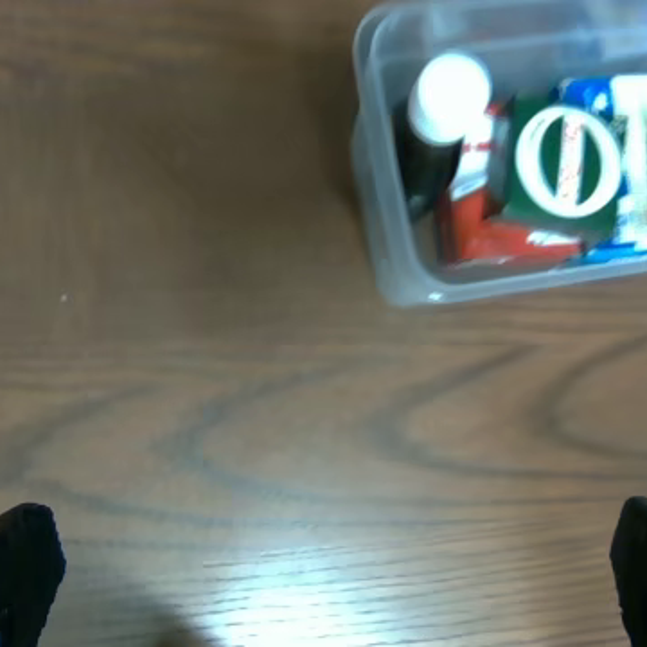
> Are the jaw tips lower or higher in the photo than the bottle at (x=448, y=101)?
Lower.
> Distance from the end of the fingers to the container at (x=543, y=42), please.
29.1 centimeters.
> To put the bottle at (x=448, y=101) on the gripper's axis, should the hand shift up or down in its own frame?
Up.
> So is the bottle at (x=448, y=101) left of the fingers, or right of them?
Right.
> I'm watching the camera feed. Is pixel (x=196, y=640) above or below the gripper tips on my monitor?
Below.
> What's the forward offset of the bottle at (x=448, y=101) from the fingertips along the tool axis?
18.1 centimeters.
